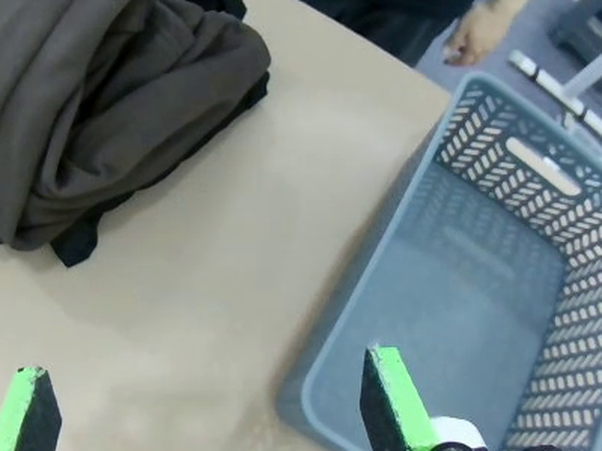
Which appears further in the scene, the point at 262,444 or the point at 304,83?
the point at 304,83

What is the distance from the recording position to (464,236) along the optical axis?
50.5 centimetres

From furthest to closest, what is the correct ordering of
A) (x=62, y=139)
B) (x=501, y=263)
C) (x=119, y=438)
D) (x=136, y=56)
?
(x=501, y=263) → (x=119, y=438) → (x=136, y=56) → (x=62, y=139)

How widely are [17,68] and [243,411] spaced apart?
0.969 feet

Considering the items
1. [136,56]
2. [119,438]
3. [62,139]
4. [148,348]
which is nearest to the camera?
[62,139]

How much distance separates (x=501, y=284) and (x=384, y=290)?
4.88 inches

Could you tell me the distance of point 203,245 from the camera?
0.443 metres

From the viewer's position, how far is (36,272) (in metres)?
0.399

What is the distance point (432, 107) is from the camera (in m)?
0.555

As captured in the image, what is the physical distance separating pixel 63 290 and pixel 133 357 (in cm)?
7.6

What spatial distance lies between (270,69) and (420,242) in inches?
8.56

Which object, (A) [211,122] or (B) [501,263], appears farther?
(B) [501,263]

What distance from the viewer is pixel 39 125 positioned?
297mm

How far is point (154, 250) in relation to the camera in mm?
431

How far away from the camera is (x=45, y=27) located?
0.298 meters

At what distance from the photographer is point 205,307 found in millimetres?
426

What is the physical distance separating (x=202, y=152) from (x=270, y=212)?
0.261 ft

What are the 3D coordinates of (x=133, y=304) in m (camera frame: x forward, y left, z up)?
(0.412, 0.130, -0.062)

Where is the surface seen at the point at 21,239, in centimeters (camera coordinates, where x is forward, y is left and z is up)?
(34.0, 18.9, -1.0)

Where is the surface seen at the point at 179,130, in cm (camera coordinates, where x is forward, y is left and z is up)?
(38.1, 8.5, 6.9)

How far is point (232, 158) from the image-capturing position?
476 millimetres

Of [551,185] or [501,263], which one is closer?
[551,185]

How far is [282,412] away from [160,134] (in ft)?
0.728
